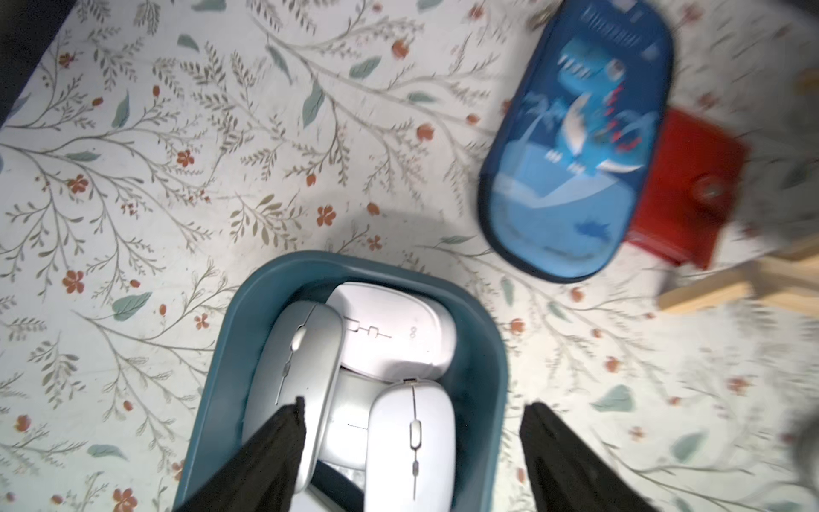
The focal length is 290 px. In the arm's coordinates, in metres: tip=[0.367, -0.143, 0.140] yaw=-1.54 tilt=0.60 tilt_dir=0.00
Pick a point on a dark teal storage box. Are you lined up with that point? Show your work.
Dark teal storage box: pixel (300, 276)
Going straight down, the gripper lands at: (406, 356)
Offset right in the image ~ -0.070 m
Offset up in the image ~ 0.049 m
Image right, in the arm's axes = (cos(yaw), sin(yaw)) = (cos(-1.54), sin(-1.54)) = (0.031, -1.000)
Image up, in the arm's axes = (-sin(yaw), cos(yaw)) = (1.000, 0.031)
Move = offset right * image right + offset up * image up = -0.070 * (0.031, -1.000) + 0.049 * (1.000, 0.031) = (0.047, 0.072) m
Target = tip + move = (0.367, -0.143) + (0.047, 0.072) = (0.414, -0.071) m
Length of the move = sqrt(0.047**2 + 0.072**2) = 0.086 m
Lined up (within 0.02 m)? 0.086 >= 0.02, so no
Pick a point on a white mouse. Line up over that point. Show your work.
White mouse: pixel (410, 429)
Going straight down, the gripper lands at: (406, 356)
Offset right in the image ~ 0.002 m
Offset up in the image ~ -0.036 m
Image right, in the arm's axes = (cos(yaw), sin(yaw)) = (cos(-1.54), sin(-1.54)) = (0.031, -1.000)
Image up, in the arm's axes = (-sin(yaw), cos(yaw)) = (1.000, 0.031)
Move = offset right * image right + offset up * image up = 0.002 * (0.031, -1.000) + (-0.036) * (1.000, 0.031) = (-0.036, -0.003) m
Target = tip + move = (0.367, -0.143) + (-0.036, -0.003) = (0.331, -0.146) m
Length of the move = sqrt((-0.036)**2 + (-0.003)**2) = 0.036 m
Lined up already (within 0.02 m)? 0.036 >= 0.02, so no
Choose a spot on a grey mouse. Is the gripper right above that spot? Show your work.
Grey mouse: pixel (297, 368)
Going straight down, the gripper lands at: (406, 356)
Offset right in the image ~ -0.068 m
Offset up in the image ~ -0.004 m
Image right, in the arm's axes = (cos(yaw), sin(yaw)) = (cos(-1.54), sin(-1.54)) = (0.031, -1.000)
Image up, in the arm's axes = (-sin(yaw), cos(yaw)) = (1.000, 0.031)
Move = offset right * image right + offset up * image up = -0.068 * (0.031, -1.000) + (-0.004) * (1.000, 0.031) = (-0.006, 0.068) m
Target = tip + move = (0.367, -0.143) + (-0.006, 0.068) = (0.361, -0.075) m
Length of the move = sqrt((-0.006)**2 + 0.068**2) = 0.068 m
Lined up (within 0.02 m)? 0.068 >= 0.02, so no
